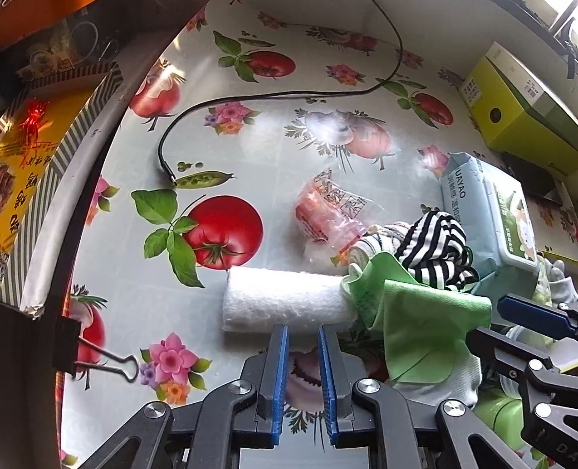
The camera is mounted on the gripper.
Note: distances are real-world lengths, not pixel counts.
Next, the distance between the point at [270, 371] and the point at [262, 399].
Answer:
14 millimetres
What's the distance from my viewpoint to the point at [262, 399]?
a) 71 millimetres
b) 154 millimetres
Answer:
a
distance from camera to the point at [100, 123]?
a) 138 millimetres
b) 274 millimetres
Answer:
b
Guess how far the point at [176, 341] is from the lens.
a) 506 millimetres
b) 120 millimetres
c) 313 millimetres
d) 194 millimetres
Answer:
d
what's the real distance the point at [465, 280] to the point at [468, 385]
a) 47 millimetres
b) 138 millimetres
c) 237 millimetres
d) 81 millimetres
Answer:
d
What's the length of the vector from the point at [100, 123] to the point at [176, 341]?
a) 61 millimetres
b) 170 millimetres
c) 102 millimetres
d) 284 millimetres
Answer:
d
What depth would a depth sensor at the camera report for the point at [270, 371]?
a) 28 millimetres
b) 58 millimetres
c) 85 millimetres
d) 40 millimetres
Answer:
c
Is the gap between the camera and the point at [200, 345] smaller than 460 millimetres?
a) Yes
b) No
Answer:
a
